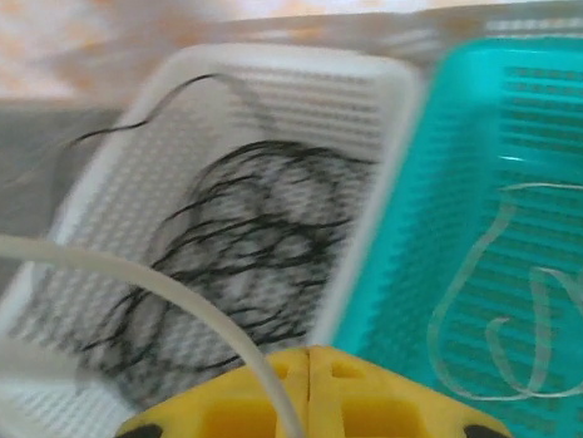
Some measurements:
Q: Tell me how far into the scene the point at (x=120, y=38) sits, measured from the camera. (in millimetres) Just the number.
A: 549
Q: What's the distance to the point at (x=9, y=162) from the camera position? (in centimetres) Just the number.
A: 66.8
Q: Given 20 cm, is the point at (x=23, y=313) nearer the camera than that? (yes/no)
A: No
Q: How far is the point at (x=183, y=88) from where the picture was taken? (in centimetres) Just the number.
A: 47.3
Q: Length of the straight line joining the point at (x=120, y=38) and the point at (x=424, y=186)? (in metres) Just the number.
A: 0.402
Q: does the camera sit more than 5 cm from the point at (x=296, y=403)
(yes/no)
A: Yes
